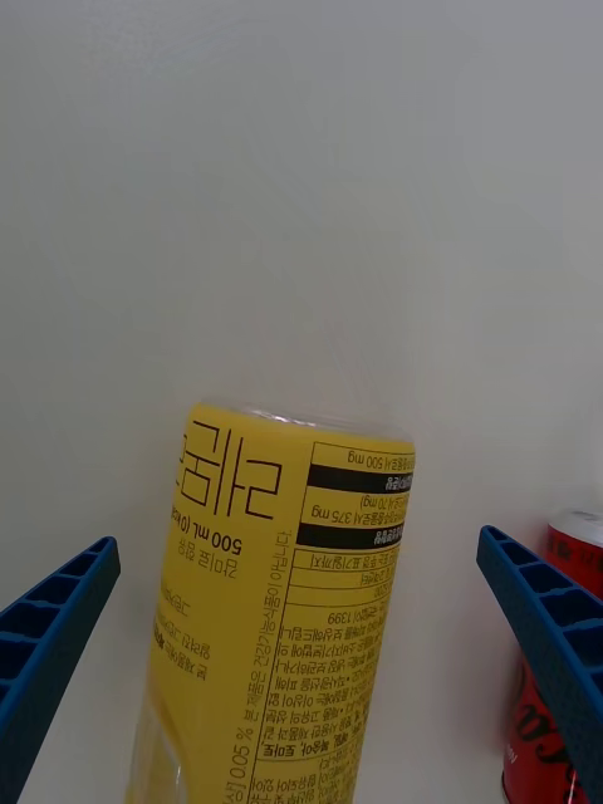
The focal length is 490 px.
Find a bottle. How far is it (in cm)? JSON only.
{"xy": [289, 628], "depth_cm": 10.9}
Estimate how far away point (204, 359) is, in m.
0.165
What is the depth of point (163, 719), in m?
0.116
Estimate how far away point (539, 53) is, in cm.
18.2
